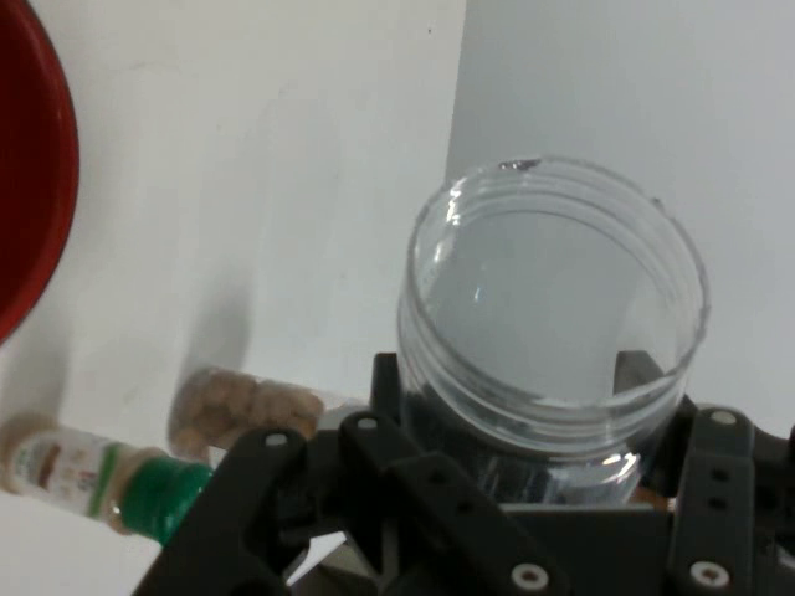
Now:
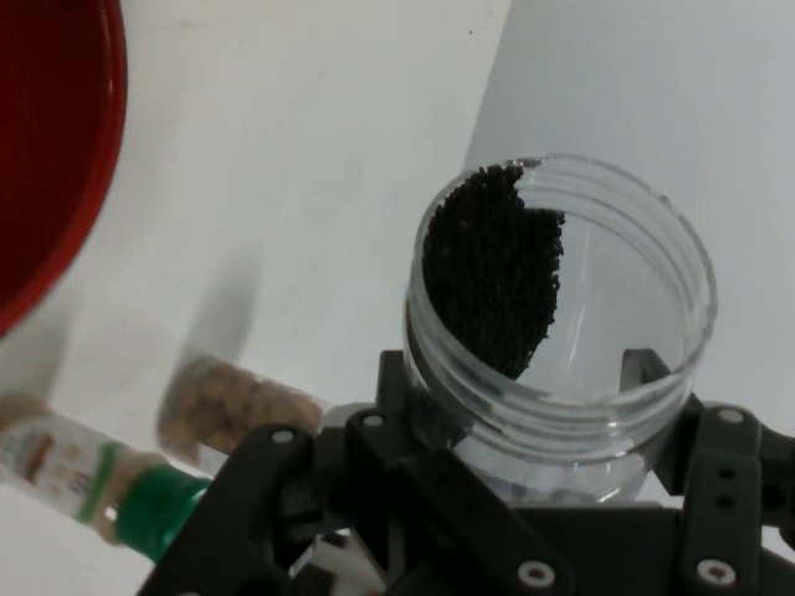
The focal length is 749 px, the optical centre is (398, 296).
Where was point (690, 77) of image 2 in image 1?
[656, 45]
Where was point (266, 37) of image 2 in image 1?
[219, 62]
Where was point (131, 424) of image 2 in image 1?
[143, 436]
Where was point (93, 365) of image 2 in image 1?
[97, 382]
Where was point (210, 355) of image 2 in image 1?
[211, 364]
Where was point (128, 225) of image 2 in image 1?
[111, 249]
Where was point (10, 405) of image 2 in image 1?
[21, 423]
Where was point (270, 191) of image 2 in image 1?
[247, 205]
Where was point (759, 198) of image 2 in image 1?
[741, 151]
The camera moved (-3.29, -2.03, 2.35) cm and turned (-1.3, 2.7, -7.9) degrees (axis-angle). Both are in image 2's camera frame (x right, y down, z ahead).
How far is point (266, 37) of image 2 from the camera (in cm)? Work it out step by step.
In image 1: (219, 62)
Lens distortion: small
Without the rotation = (219, 62) rotated by (1.3, -2.7, 7.9) degrees = (216, 15)
Disparity in x = 216 - 266 = -50 px
Pixels from centre = 216 - 398 = -182 px
Depth = (focal length * move right - pixels from centre * move ahead) / disparity = (749 * (-3.29) - (-182) * 2.35) / (-50) = (-2464.21 - (-427.7)) / (-50) = -2036.51 / (-50) = 40.7 cm
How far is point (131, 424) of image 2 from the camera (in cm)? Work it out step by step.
In image 1: (143, 436)
Lens distortion: small
Without the rotation = (143, 436) rotated by (1.3, -2.7, 7.9) degrees = (88, 382)
Disparity in x = 88 - 131 = -43 px
Pixels from centre = 88 - 398 = -310 px
Depth = (focal length * move right - pixels from centre * move ahead) / disparity = (749 * (-3.29) - (-310) * 2.35) / (-43) = (-2464.21 - (-728.5)) / (-43) = -1735.71 / (-43) = 40.4 cm
